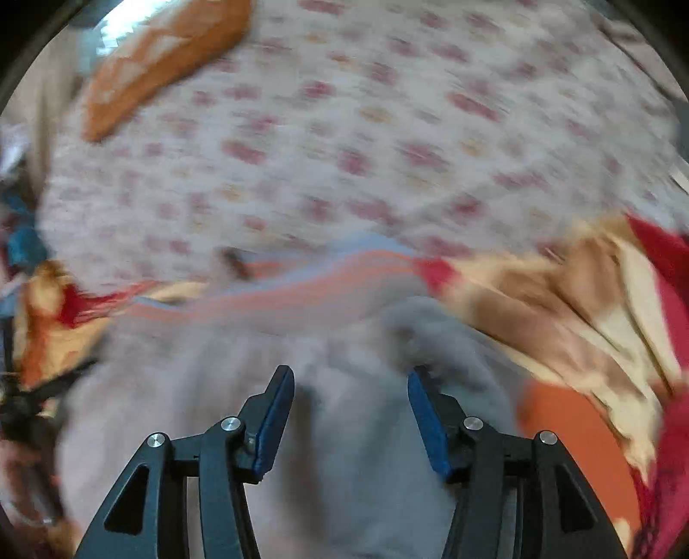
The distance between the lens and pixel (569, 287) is 18.0 centimetres.
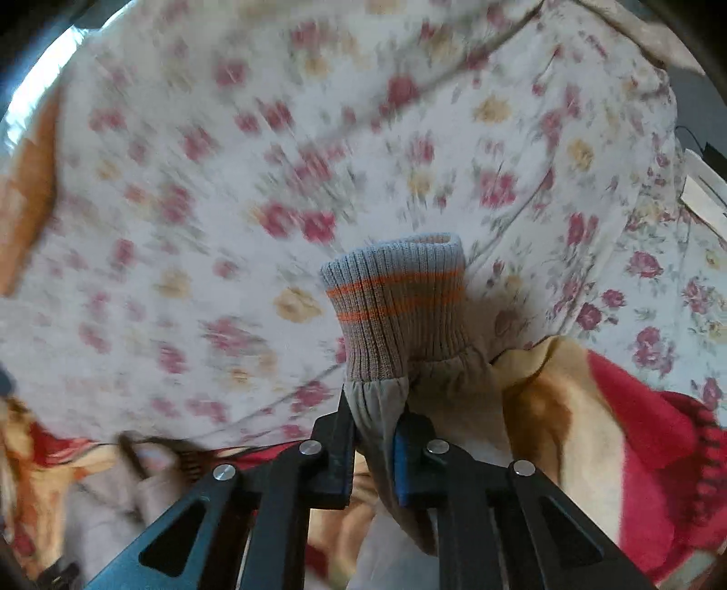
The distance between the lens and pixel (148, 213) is 15.8 centimetres.
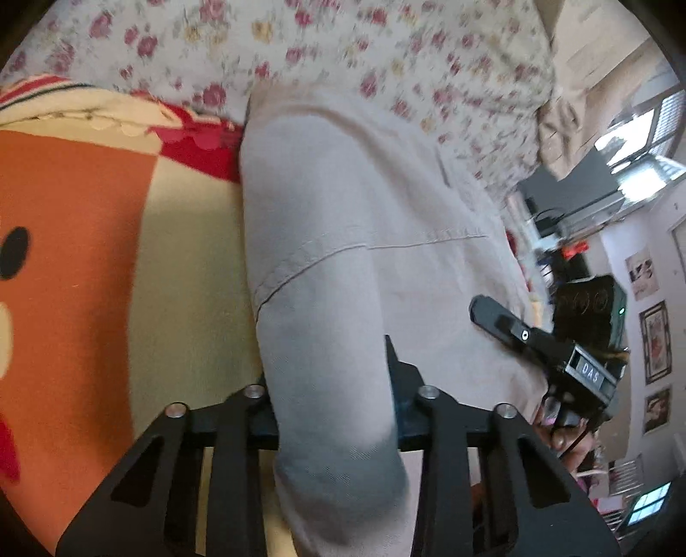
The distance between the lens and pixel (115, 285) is 10.0 centimetres.
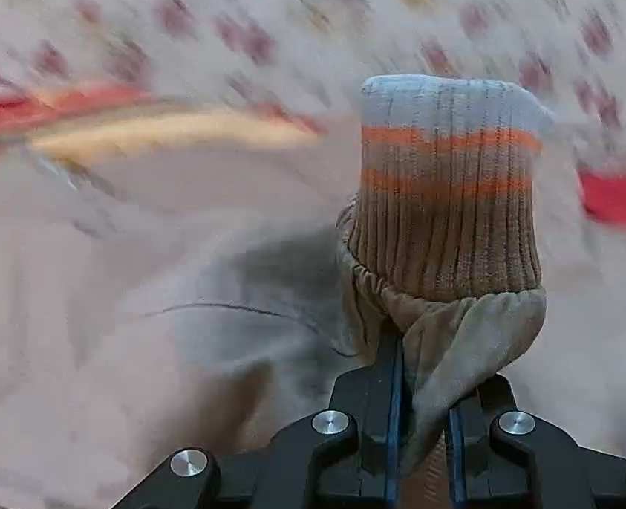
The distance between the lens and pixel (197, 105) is 30.1 centimetres.
